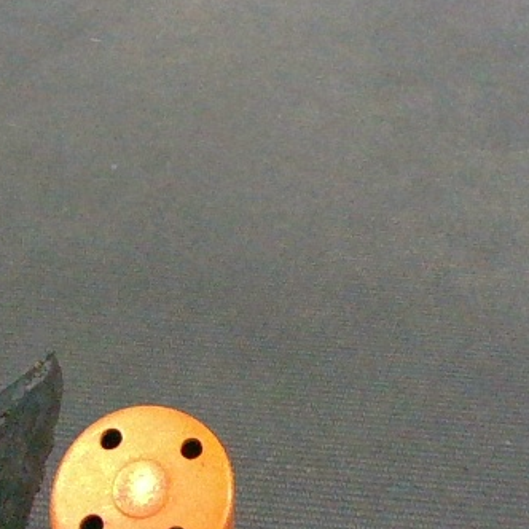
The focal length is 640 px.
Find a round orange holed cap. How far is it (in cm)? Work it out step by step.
Position in the image: (145, 488)
Edge pixels: (51, 507), (233, 507)
Size in pixels = 233 - 51 = 182 px
Actual size ≈ 4.3 cm
Depth = focal length * actual size / size in pixels = 640 * 4.3 / 182 = 15.1 cm
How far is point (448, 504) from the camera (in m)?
0.235
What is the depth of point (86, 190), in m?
0.355
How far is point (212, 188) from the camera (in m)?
0.358
